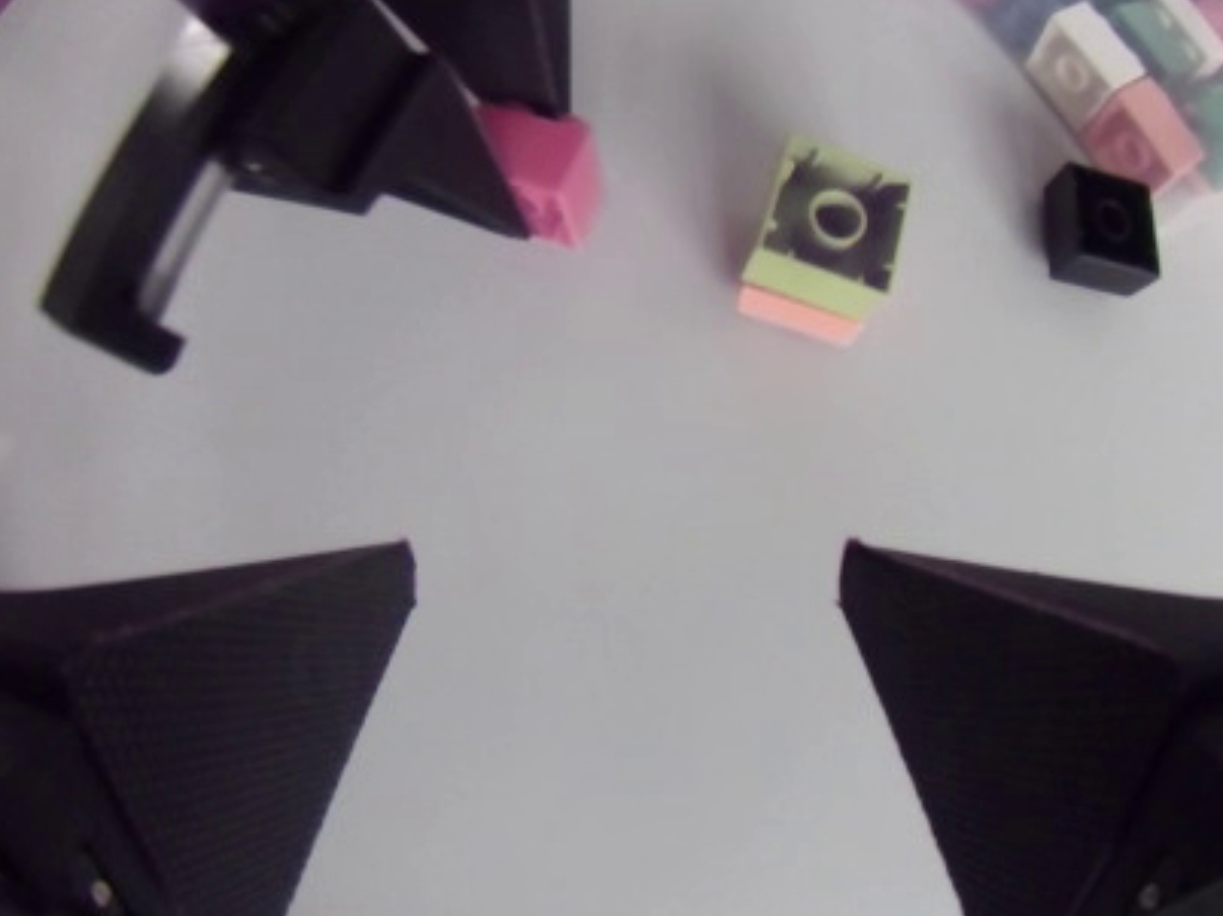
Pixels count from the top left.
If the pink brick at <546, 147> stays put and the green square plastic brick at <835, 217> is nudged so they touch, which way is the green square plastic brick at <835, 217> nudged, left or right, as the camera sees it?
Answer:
Left.
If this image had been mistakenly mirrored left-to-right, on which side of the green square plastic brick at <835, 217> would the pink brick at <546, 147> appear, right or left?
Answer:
Right.
